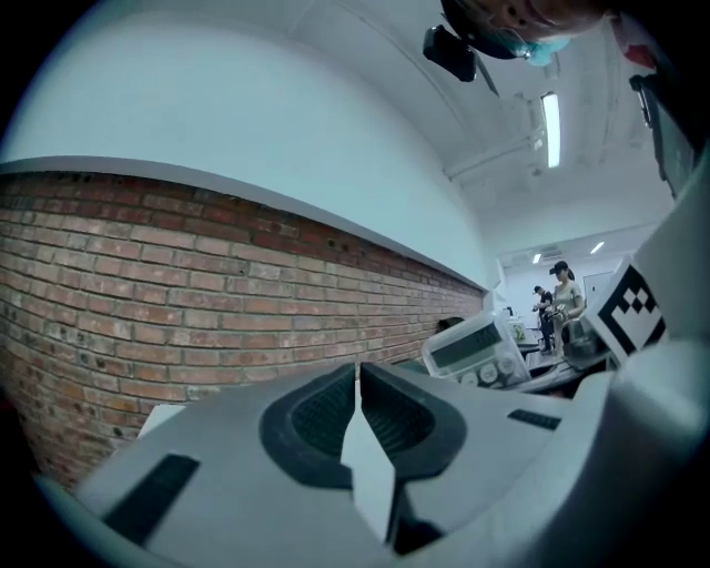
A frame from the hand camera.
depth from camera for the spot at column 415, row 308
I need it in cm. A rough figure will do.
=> Roughly 107 cm.
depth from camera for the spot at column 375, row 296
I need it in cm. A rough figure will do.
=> Roughly 85 cm.
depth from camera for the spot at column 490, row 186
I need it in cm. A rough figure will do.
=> Roughly 214 cm.
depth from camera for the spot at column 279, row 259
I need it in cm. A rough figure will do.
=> Roughly 57 cm.
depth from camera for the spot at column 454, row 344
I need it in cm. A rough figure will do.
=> Roughly 16 cm.
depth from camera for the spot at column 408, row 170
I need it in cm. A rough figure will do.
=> Roughly 106 cm.
